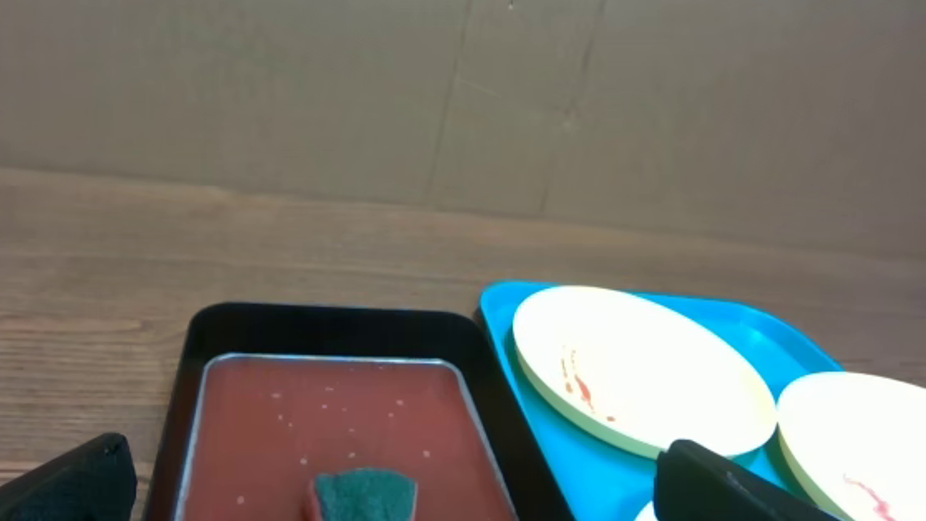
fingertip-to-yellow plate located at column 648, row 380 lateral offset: 19cm right.
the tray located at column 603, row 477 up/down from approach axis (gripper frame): 18cm down.
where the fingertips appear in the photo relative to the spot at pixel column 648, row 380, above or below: Below.
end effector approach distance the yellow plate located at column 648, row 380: 26cm.
